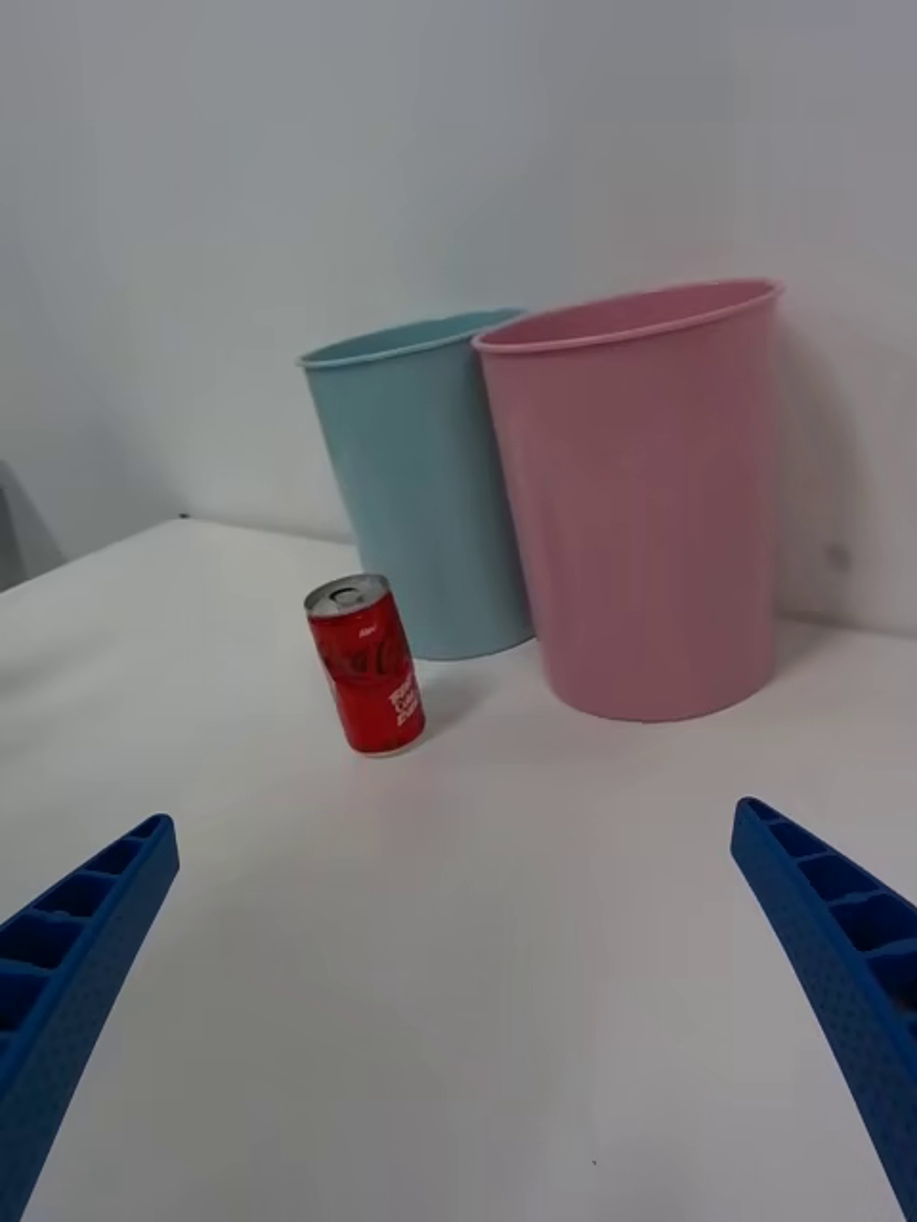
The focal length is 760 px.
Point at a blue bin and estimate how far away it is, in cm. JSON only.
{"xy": [419, 497], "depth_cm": 49.8}
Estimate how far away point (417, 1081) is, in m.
0.280
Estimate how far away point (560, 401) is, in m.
0.363
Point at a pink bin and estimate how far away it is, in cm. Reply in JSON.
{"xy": [652, 516], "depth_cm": 38.0}
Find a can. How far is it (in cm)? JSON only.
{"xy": [373, 667], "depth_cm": 43.6}
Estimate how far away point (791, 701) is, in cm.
43.5
